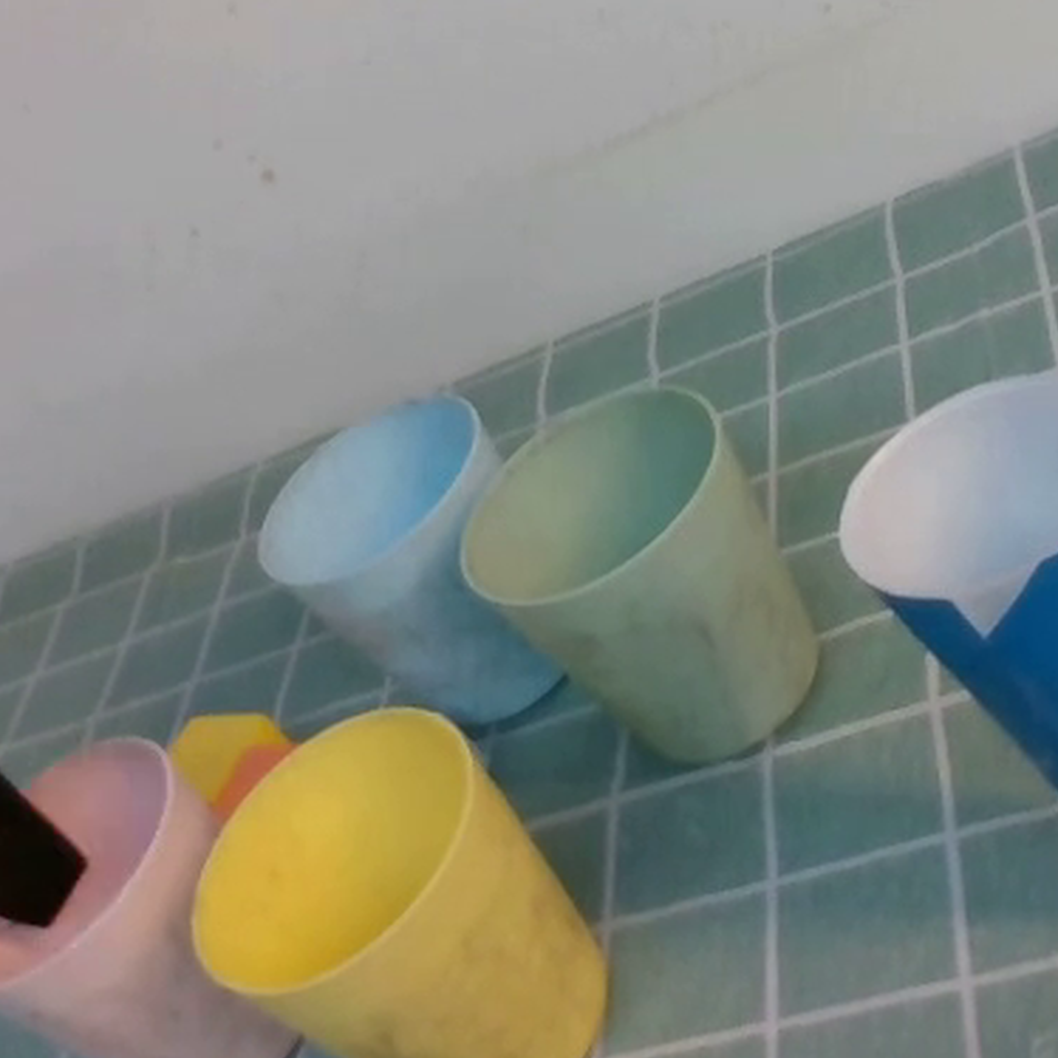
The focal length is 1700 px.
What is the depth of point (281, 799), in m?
0.432
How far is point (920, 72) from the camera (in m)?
0.613
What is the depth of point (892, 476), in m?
0.336
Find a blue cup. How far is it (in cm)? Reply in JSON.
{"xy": [1005, 521], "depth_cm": 34.1}
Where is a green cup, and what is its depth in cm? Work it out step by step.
Pixel: (691, 640)
Edges: (529, 441), (805, 692)
Span in pixels = sqrt((805 - 529)^2 + (692 - 441)^2) = 373 px
Physical span: about 10.6 cm
Depth = focal length * physical span / span in pixels = 1700 * 10.6 / 373 = 48.3 cm
